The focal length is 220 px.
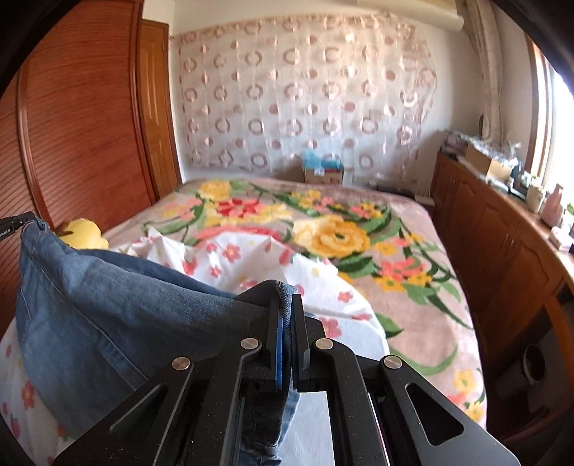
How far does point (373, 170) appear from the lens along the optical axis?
178.5 cm

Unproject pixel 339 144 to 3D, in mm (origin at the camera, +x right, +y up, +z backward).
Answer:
(469, 861, -1757)

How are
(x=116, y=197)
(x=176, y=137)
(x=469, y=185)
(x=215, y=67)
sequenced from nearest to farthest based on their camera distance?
(x=116, y=197)
(x=469, y=185)
(x=215, y=67)
(x=176, y=137)

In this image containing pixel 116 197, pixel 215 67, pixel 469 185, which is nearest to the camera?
pixel 116 197

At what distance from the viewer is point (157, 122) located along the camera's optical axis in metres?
1.614

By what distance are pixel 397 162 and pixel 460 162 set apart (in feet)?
1.964

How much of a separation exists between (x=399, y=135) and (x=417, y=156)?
252mm

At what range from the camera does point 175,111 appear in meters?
1.767

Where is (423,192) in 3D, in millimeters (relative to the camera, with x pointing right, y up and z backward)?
(1282, 489, -1765)

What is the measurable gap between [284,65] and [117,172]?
1.509 meters

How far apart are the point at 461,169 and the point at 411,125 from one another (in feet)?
1.926

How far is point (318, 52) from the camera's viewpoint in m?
1.325

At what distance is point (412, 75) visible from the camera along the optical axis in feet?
4.043

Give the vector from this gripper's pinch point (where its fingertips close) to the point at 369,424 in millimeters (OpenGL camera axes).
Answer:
(20, -9, 88)

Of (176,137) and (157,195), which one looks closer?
(157,195)

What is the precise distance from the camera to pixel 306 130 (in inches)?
68.85

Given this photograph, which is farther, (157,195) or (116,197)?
(157,195)

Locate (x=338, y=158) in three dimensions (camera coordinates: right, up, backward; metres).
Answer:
(0.464, 0.753, -1.822)

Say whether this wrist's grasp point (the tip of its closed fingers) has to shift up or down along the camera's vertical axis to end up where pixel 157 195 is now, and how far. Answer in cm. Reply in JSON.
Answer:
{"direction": "up", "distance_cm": 35.1}

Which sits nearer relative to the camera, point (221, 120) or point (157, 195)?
point (157, 195)

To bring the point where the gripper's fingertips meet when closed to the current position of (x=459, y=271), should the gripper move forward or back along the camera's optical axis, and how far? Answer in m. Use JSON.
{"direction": "forward", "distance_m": 1.060}

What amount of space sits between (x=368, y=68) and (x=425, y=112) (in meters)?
0.592

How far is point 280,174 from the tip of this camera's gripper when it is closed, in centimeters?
199.4

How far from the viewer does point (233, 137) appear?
1.876 metres

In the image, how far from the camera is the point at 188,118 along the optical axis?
180.6 cm

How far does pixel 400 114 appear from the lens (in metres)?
1.452

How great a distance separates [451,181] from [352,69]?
3.864 feet
